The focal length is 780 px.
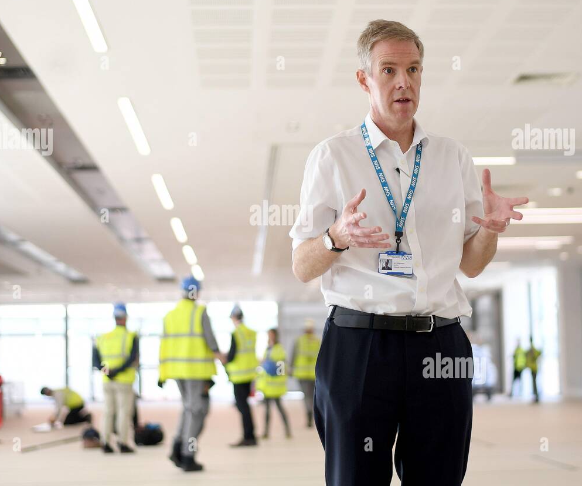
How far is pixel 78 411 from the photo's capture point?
15469mm

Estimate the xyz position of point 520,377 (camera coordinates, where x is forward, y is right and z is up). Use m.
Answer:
(26.80, 7.91, -4.63)

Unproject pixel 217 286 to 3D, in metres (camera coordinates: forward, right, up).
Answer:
(29.70, -2.83, -1.67)

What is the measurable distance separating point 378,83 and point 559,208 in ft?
50.3

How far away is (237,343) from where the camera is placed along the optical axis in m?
11.0

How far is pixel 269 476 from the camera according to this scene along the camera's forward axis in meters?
7.00

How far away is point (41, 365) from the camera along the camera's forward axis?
119 ft

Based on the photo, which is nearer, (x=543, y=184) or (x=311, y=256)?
(x=311, y=256)

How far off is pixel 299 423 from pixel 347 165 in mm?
14313

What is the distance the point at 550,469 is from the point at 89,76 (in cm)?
610

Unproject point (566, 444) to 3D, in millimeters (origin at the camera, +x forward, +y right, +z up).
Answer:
(9832, 3478, -2535)

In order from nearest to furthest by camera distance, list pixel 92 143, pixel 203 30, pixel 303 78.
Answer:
1. pixel 203 30
2. pixel 303 78
3. pixel 92 143

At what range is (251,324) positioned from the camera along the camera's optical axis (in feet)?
127

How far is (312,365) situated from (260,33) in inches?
275

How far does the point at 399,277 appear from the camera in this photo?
195cm

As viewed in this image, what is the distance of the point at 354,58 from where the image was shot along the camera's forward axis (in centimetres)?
796

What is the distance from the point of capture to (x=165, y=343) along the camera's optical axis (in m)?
8.25

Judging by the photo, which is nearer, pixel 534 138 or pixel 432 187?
pixel 432 187

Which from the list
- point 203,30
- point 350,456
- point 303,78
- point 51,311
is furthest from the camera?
point 51,311

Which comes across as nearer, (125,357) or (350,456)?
(350,456)

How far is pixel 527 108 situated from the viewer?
32.1ft

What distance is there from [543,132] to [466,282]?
2006 cm

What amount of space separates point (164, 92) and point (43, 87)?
1439 millimetres
